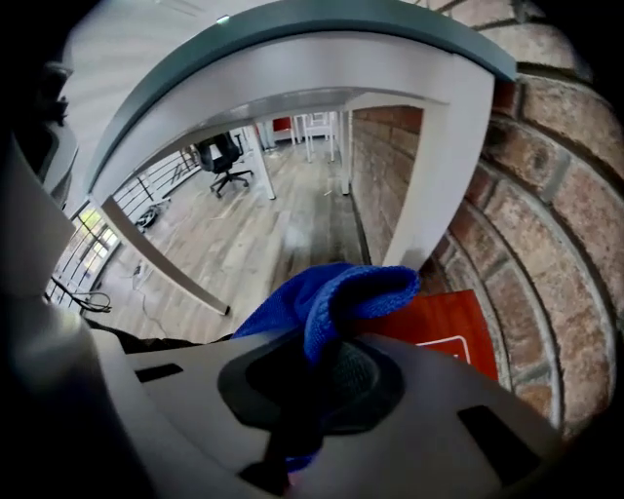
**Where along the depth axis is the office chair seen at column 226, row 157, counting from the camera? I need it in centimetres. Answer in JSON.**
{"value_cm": 152.9}

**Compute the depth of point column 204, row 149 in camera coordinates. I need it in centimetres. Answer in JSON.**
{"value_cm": 135.0}

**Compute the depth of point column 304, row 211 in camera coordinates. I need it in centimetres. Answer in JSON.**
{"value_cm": 120.9}

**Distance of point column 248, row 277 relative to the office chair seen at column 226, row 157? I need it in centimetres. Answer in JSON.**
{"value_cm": 167.5}

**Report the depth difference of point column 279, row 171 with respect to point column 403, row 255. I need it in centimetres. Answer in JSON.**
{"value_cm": 183.5}

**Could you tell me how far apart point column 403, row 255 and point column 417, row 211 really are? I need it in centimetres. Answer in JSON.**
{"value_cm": 7.6}

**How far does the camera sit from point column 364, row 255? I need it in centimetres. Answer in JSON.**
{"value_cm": 78.3}

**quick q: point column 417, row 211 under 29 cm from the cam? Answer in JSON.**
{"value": true}

